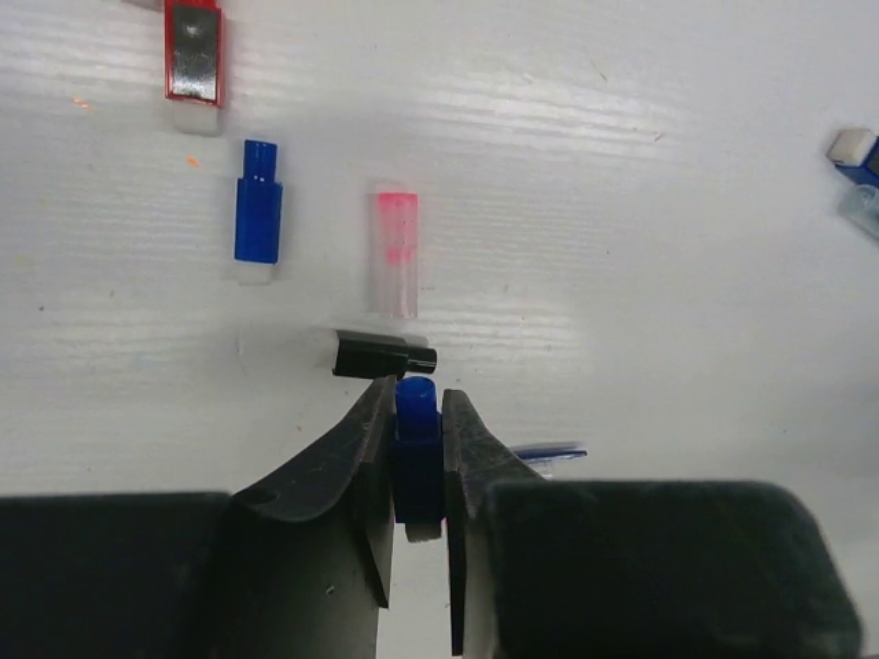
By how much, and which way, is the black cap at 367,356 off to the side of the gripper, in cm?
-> 1.8 cm to the left.
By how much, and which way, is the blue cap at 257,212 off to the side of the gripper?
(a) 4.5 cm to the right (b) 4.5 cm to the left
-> (b)
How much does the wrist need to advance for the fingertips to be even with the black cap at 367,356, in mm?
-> 21 mm.
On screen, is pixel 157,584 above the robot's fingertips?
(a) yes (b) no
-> (b)
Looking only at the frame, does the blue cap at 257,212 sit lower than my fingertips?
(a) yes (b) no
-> (b)
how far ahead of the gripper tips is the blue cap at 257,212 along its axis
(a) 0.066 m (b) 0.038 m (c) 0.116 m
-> (b)
